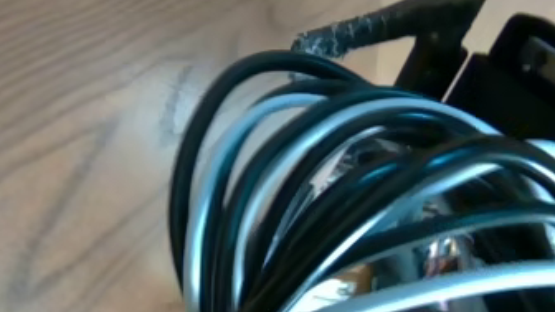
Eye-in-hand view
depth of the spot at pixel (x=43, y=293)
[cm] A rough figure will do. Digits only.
25
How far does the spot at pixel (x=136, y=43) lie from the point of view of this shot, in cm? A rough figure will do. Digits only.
30
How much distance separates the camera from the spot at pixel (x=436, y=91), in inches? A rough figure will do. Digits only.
9
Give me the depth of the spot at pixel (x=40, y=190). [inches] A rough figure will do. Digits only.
10
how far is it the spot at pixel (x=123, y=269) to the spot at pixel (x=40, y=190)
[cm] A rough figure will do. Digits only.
9
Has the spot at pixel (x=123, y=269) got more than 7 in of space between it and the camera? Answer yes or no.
Yes
